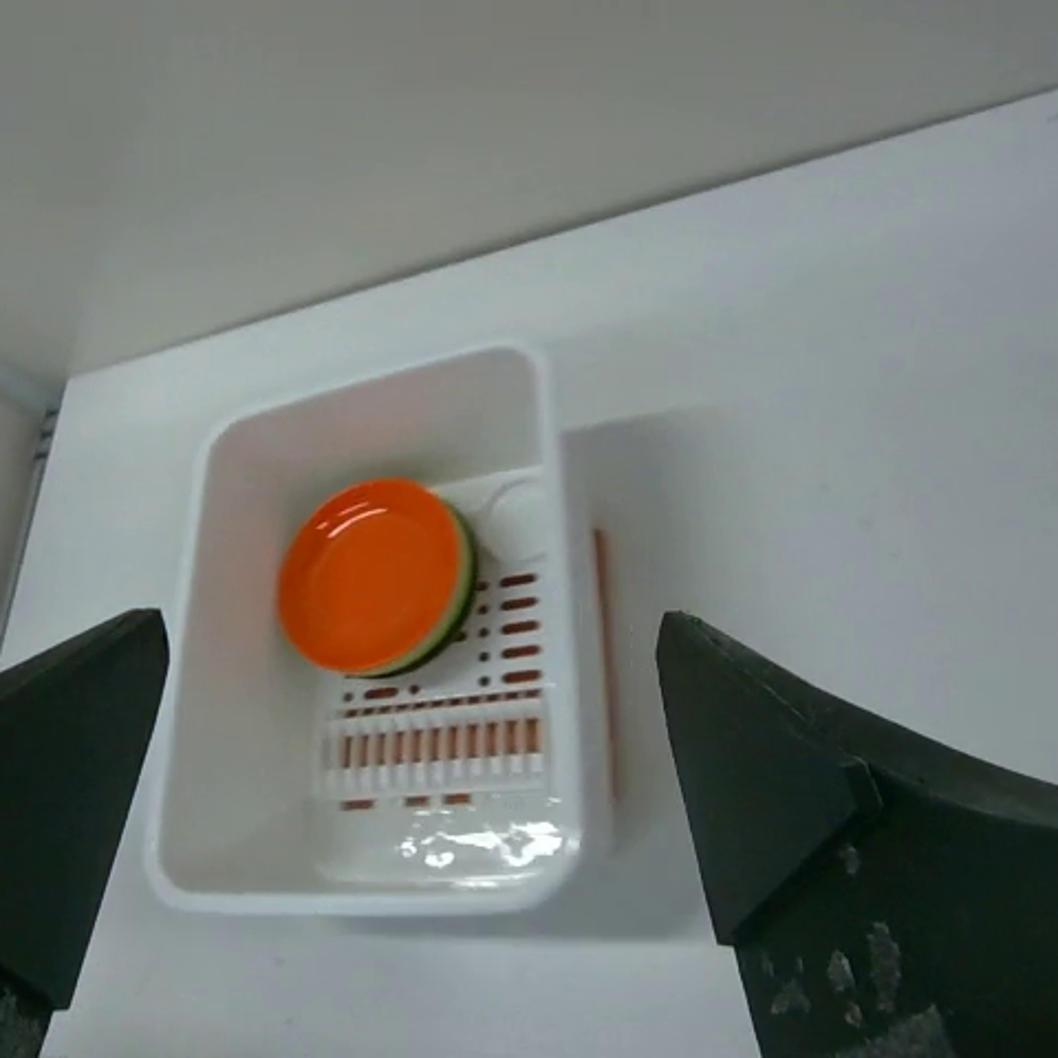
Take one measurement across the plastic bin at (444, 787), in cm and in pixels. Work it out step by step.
Actual span ≈ 34.1 cm
Edges: (379, 375), (379, 913)
Apparent span = 913 − 375 = 538 px
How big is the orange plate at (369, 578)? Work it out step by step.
Actual span ≈ 14.8 cm
Edges: (310, 657), (432, 495)
Apparent span = √((432 − 310)² + (657 − 495)²) = 203 px
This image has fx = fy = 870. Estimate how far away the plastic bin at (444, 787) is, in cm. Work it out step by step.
Distance from the camera = focal length × actual span ÷ apparent span = 870 × 34.1 ÷ 538 = 55.1 cm
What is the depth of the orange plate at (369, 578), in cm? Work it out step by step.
Distance from the camera = focal length × actual span ÷ apparent span = 870 × 14.8 ÷ 203 = 63.4 cm
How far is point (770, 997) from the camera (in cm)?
9.9
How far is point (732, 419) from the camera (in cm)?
64.6
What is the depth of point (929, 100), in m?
0.652
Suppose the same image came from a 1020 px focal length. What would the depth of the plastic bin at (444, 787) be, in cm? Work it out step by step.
Distance from the camera = focal length × actual span ÷ apparent span = 1020 × 34.1 ÷ 538 = 64.7 cm
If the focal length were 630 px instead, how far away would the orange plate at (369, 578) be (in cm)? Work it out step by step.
Distance from the camera = focal length × actual span ÷ apparent span = 630 × 14.8 ÷ 203 = 45.9 cm
